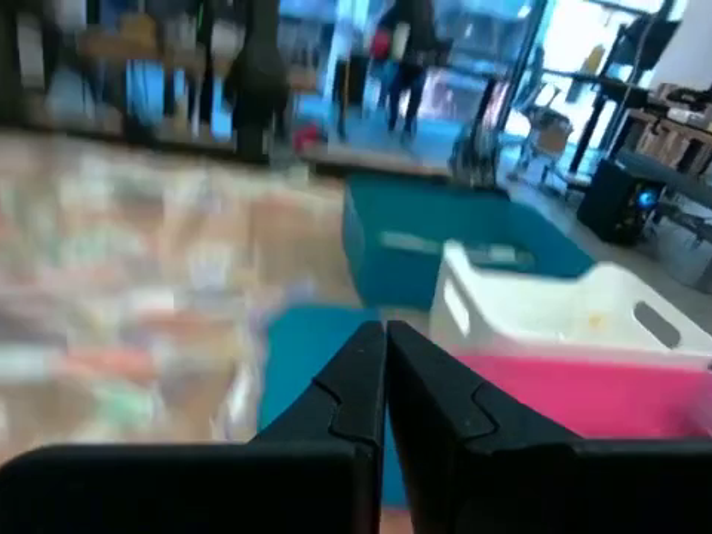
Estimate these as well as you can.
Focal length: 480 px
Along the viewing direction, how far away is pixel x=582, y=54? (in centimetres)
404.0 centimetres from the camera.
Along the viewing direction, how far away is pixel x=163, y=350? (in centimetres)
35.2 centimetres from the camera.
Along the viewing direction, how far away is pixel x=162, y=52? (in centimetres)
162.2 centimetres from the camera.
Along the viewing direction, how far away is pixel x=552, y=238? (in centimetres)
58.5 centimetres from the camera.
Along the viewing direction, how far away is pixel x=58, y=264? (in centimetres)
41.6 centimetres from the camera.
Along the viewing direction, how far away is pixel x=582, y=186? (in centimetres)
392.2 centimetres from the camera.
